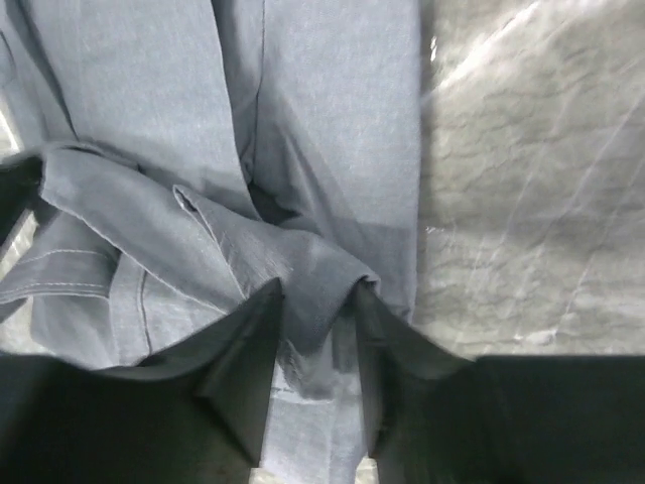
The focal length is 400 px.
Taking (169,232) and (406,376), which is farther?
(169,232)

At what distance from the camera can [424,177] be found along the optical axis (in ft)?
0.534

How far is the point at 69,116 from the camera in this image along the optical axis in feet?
0.722

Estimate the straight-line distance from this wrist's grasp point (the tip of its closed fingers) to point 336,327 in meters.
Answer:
0.016

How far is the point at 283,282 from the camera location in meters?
0.148

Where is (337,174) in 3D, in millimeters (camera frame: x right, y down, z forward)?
(3, -28, 169)

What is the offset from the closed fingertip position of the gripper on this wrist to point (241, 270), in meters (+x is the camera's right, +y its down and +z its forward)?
(-0.029, -0.007, 0.003)

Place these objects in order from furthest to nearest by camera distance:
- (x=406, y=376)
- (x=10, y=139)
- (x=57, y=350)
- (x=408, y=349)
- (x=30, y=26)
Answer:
(x=10, y=139) > (x=57, y=350) > (x=30, y=26) > (x=408, y=349) > (x=406, y=376)

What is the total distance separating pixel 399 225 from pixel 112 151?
0.495 feet

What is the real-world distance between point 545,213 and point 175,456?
0.144 metres

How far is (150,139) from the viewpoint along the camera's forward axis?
0.606ft

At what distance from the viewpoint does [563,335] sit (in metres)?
0.166

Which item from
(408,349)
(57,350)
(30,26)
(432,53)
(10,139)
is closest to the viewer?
(408,349)

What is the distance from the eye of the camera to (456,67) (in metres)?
0.141

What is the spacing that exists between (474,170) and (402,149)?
0.029 meters

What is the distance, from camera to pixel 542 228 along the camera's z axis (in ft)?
0.497

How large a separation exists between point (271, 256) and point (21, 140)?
23.5cm

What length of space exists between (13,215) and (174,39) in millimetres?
155

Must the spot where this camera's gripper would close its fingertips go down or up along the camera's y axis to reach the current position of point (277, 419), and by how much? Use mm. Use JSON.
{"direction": "down", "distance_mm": 62}

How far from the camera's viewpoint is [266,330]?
12.2cm

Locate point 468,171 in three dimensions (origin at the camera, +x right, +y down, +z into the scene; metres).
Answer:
(0.054, -0.027, 0.154)

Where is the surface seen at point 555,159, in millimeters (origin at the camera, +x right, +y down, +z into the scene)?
(80, -29, 140)

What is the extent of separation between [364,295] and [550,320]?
9.3 cm

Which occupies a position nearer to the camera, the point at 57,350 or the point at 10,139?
the point at 57,350

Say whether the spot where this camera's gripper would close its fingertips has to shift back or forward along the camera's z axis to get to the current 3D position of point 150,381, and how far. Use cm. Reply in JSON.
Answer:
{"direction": "back", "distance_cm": 10.2}

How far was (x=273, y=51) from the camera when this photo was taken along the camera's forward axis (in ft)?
0.519

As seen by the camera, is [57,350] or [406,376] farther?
[57,350]
